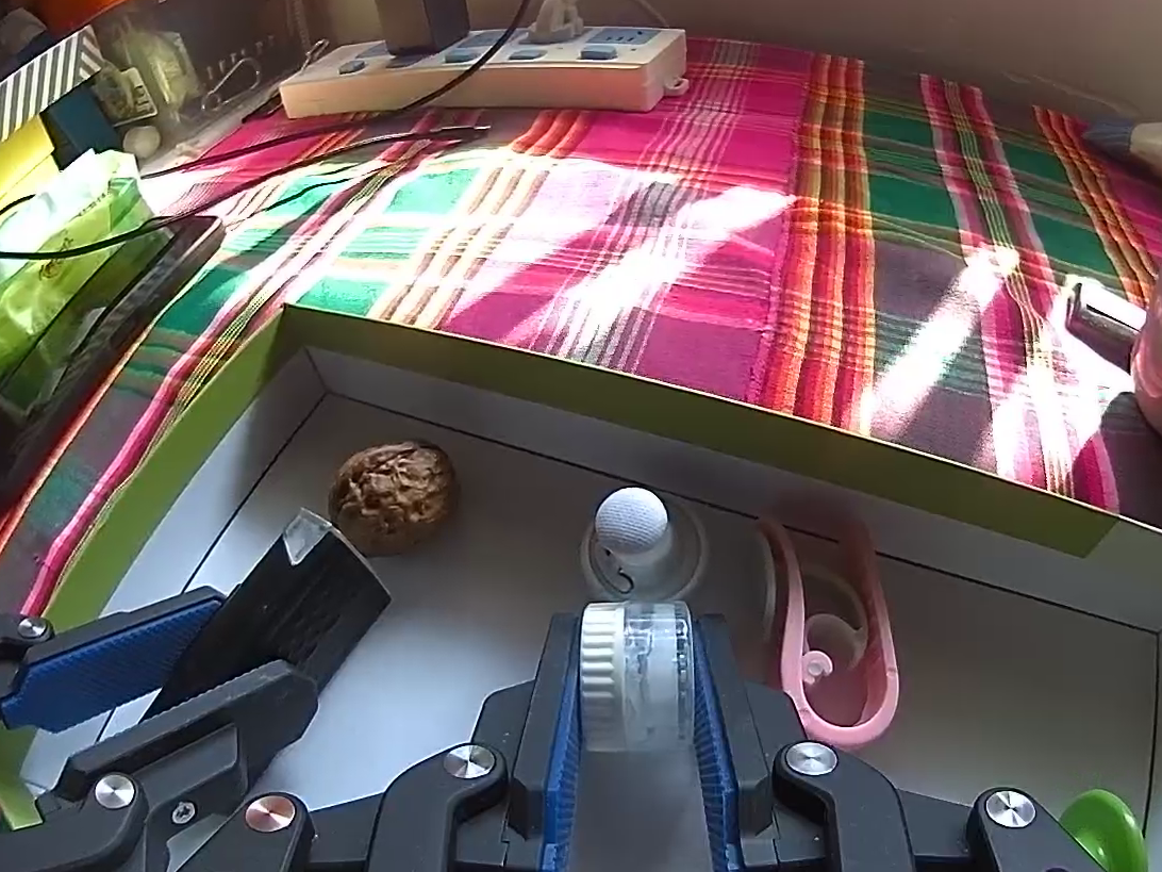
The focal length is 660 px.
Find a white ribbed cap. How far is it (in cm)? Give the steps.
Position in the image: (635, 677)
Edge pixels: (579, 679), (693, 682)
Size in pixels = √((693 − 579)² + (682 − 679)²) = 114 px
Actual size ≈ 1.8 cm
Depth = focal length × actual size / size in pixels = 660 × 1.8 / 114 = 10.4 cm
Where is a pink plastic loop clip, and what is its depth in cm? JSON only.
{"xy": [836, 651], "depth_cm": 11.6}
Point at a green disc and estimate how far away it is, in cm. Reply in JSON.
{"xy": [1110, 841], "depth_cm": 7.7}
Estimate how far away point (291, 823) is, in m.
0.064
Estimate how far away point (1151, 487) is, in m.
0.146
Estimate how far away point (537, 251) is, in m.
0.216
